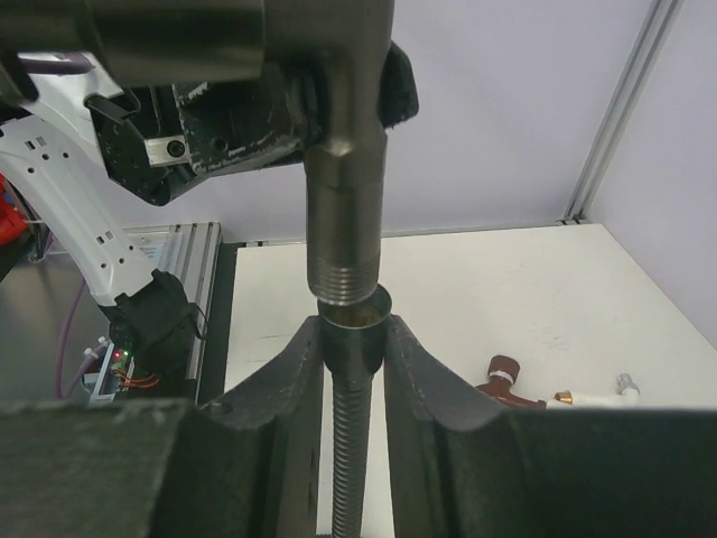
| distance from the red faucet @ (502, 376) to the braided hose @ (350, 448) | 440 millimetres |
| the point at (327, 196) / the point at (448, 29) distance | 661 millimetres |
| further back: the braided hose @ (350, 448) or the red faucet @ (502, 376) | The red faucet |
| farther item, the point at (560, 111) vs the point at (291, 16) | The point at (560, 111) |
| depth reading for the point at (448, 29) | 646 millimetres |
| the point at (291, 16) distance from the point at (63, 318) | 719 millimetres |
